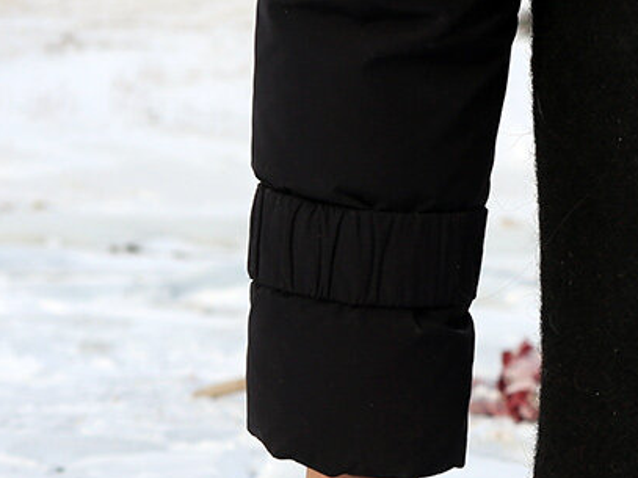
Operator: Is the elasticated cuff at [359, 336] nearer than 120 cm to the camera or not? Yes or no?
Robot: yes
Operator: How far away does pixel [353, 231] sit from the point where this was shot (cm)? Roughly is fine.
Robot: 91 cm
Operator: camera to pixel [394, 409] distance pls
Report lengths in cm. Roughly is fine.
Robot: 92 cm
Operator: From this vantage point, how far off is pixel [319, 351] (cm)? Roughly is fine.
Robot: 92 cm
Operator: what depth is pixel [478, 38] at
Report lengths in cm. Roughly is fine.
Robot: 91 cm
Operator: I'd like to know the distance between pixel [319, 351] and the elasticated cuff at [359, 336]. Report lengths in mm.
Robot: 18 mm
